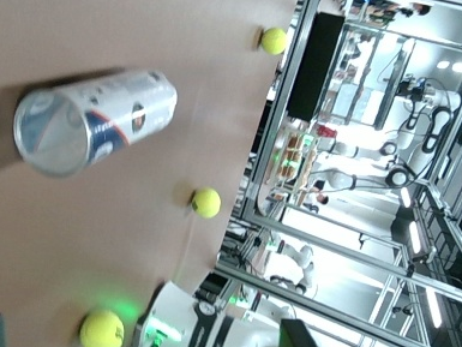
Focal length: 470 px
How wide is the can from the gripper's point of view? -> Width-wise, the can comes in at 7.2 cm.
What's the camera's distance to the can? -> Measured from the camera, the can is 39.2 cm away.
